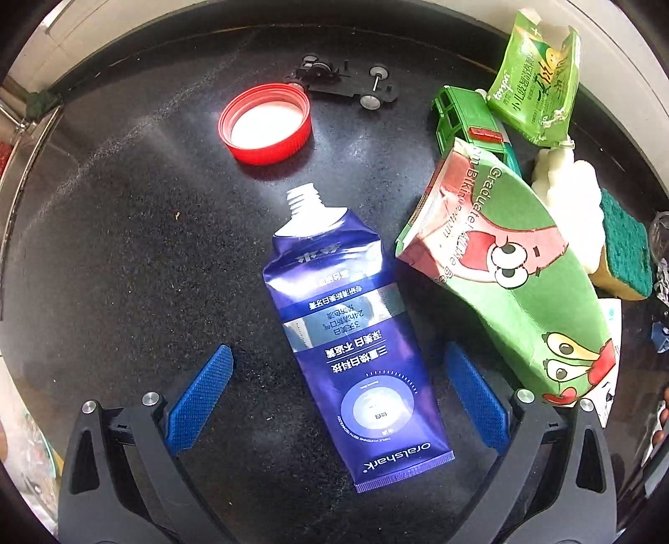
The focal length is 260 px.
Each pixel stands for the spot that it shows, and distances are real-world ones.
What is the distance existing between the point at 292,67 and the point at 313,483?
303mm

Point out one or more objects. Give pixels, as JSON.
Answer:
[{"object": "black counter", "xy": [105, 272]}, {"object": "flattened blue tube", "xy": [347, 347]}]

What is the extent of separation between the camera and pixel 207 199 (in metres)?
0.143

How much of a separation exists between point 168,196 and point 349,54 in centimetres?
18.9

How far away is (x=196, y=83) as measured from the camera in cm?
16.2

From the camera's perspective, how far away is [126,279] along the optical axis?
0.136 m

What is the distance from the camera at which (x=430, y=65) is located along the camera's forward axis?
0.536ft

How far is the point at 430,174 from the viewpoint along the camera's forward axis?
0.480 feet

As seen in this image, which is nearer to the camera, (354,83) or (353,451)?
(353,451)

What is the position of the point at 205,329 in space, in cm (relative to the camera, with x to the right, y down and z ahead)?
(-7.5, 3.2, 13.2)

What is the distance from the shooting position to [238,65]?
0.539ft

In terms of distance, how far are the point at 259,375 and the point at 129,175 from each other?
0.613 ft

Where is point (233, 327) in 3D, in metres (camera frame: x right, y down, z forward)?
(-0.057, 0.030, 0.132)

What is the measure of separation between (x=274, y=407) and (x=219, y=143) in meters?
0.173

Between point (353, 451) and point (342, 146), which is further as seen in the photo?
point (342, 146)

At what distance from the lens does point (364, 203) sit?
142mm

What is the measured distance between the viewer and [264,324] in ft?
0.437
